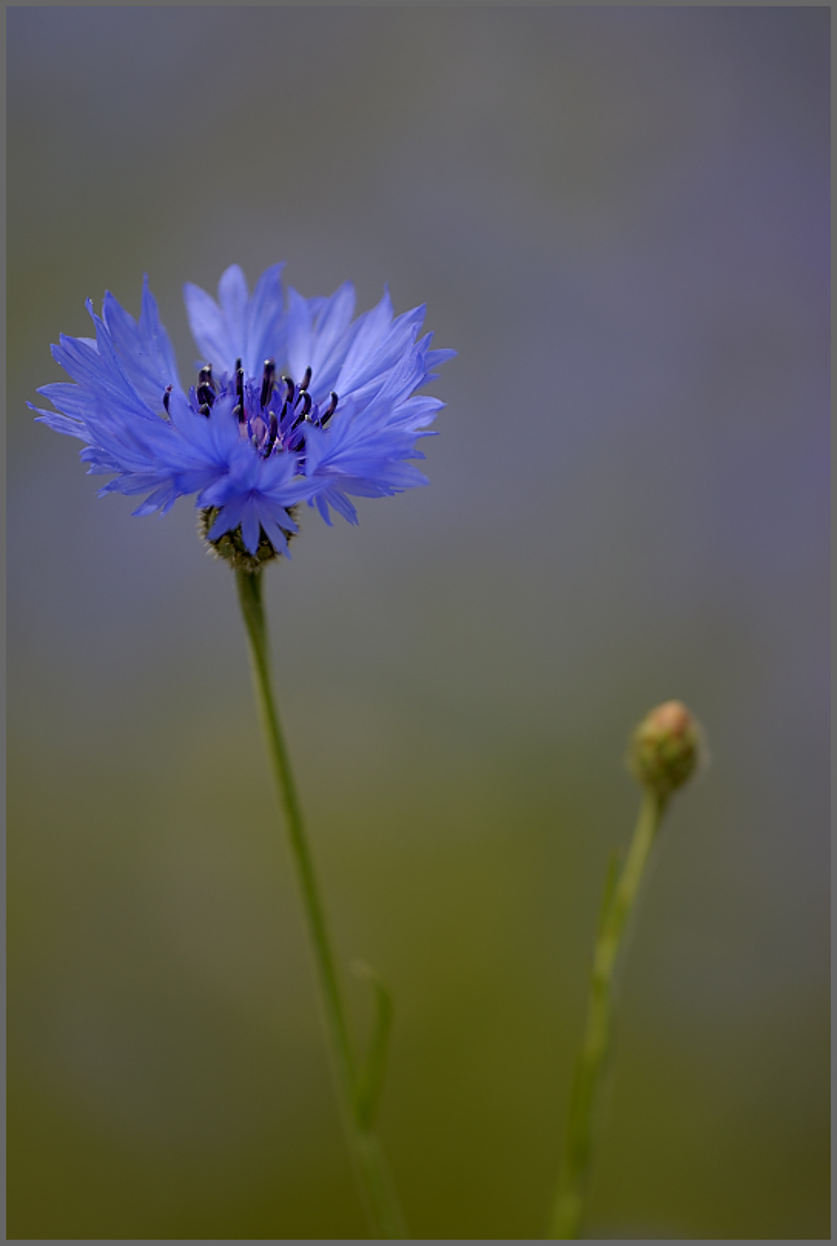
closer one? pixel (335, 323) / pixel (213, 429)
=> pixel (213, 429)
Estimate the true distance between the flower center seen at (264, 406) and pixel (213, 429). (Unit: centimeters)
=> 2.0 centimetres
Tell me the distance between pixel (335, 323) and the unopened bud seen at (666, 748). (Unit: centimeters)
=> 5.6 centimetres
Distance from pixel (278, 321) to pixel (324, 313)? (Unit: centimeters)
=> 0.5 centimetres
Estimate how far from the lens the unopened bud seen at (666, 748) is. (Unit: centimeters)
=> 15.5 centimetres
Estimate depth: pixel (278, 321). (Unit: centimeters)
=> 15.5 centimetres
